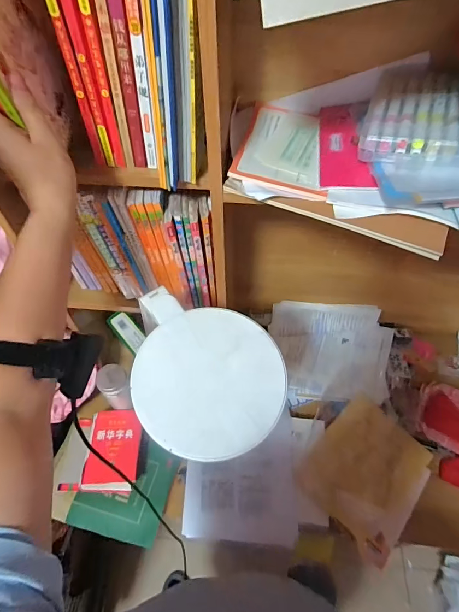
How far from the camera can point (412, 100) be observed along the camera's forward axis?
417 mm

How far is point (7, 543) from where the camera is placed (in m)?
0.231

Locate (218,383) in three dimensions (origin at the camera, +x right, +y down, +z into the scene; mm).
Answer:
(-12, 87, 392)

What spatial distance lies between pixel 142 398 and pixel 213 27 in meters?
0.355

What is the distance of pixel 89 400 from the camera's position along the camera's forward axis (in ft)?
2.437

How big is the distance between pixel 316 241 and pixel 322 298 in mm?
179

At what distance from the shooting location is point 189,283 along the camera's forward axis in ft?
1.904

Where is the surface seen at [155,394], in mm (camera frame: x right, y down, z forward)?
(-80, 96, 379)

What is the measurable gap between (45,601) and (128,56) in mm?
460

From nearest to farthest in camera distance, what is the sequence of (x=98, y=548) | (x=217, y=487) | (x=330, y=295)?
1. (x=217, y=487)
2. (x=330, y=295)
3. (x=98, y=548)

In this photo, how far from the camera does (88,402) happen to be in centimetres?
74.1

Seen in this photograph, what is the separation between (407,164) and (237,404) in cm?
32.5

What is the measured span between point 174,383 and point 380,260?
53.5 centimetres

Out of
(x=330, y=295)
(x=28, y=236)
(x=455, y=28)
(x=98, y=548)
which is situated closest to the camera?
(x=28, y=236)

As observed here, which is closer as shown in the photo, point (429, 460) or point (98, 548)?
point (429, 460)

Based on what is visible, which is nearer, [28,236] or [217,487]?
[28,236]

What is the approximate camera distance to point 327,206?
39.3 cm

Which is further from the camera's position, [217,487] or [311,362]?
[311,362]

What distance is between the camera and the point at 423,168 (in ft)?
1.261

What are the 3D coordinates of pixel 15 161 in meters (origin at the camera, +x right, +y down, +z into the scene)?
(-0.200, -0.135, 0.325)

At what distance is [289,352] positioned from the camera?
2.801 feet

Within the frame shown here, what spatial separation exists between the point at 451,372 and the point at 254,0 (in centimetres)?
85.6

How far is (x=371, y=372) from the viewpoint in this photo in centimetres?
82.1
